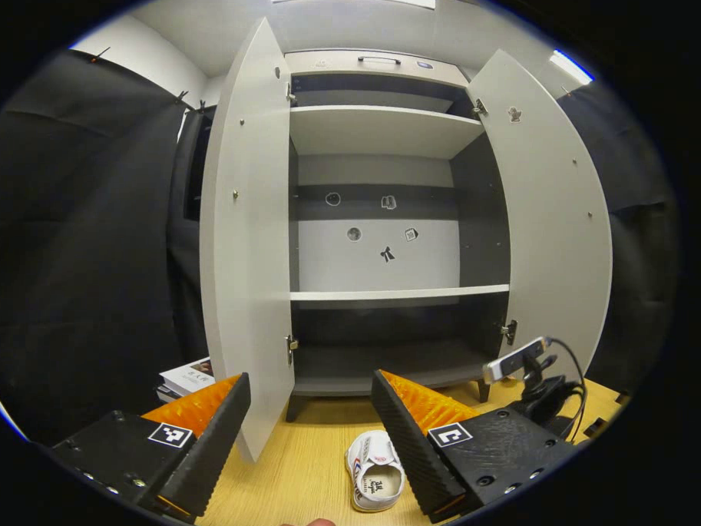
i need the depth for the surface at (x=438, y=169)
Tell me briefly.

The surface at (x=438, y=169) is at a depth of 68.2 centimetres.

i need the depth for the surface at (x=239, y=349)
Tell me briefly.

The surface at (x=239, y=349) is at a depth of 19.5 centimetres.

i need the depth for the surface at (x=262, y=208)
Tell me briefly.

The surface at (x=262, y=208) is at a depth of 27.8 centimetres.

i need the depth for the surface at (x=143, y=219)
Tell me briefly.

The surface at (x=143, y=219) is at a depth of 60.0 centimetres.

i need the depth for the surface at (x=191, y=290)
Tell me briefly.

The surface at (x=191, y=290) is at a depth of 73.3 centimetres.

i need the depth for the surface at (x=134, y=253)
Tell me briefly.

The surface at (x=134, y=253) is at a depth of 56.8 centimetres.

